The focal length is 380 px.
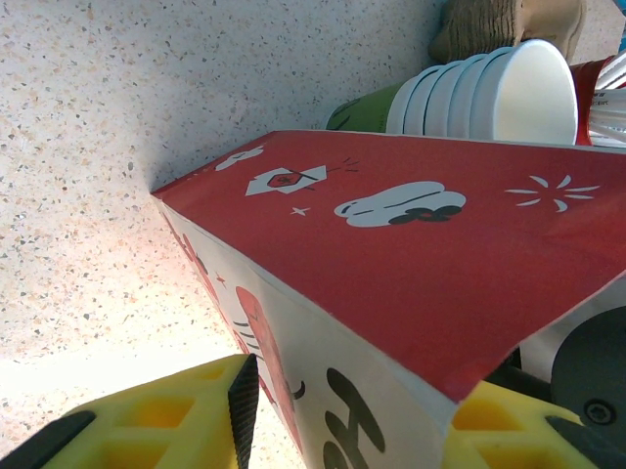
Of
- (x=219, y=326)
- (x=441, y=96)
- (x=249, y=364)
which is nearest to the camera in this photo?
(x=249, y=364)

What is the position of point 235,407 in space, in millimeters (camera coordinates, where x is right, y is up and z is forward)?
(-15, -33, 72)

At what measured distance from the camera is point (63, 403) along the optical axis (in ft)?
0.83

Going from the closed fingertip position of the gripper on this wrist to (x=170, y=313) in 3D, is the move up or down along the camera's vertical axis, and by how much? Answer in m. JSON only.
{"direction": "down", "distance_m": 0.025}

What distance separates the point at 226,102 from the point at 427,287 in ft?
0.82

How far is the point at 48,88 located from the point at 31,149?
0.124ft

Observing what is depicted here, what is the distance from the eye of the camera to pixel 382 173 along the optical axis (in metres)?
0.14

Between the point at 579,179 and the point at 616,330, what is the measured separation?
47mm

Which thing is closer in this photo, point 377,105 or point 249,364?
point 249,364

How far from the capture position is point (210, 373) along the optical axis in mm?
78

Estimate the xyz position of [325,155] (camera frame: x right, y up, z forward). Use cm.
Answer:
(0.6, 3.8, 18.3)

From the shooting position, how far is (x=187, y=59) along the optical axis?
26.3 centimetres

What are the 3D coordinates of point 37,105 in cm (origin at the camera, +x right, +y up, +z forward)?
(-16.2, 7.6, 22.2)

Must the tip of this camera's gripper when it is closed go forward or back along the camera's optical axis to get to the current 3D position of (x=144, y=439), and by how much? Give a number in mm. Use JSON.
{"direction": "back", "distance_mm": 36}

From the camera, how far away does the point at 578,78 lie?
377mm

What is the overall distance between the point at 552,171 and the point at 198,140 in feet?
0.77

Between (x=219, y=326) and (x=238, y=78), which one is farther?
(x=219, y=326)

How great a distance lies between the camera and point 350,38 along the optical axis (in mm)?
335

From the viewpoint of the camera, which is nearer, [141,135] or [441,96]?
[441,96]

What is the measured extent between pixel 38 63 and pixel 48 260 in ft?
0.39

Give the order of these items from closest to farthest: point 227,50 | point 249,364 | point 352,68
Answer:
point 249,364 < point 227,50 < point 352,68

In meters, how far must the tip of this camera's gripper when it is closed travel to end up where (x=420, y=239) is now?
0.04

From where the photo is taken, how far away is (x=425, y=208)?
105 millimetres

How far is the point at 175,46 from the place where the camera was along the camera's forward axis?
0.26 metres

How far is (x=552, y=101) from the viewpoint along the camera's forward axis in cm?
22.6

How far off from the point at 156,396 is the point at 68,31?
0.805ft

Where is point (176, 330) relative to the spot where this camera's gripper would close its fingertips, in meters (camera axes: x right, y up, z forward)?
(-0.105, -0.040, 0.197)
